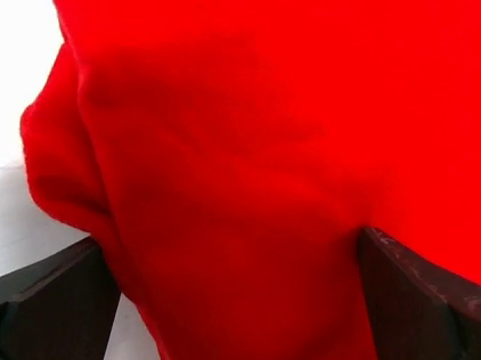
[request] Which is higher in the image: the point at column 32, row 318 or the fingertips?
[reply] The fingertips are higher in the image.
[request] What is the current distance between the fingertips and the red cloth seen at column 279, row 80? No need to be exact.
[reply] Something like 2 in.
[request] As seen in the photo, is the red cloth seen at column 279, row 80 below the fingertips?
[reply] No.
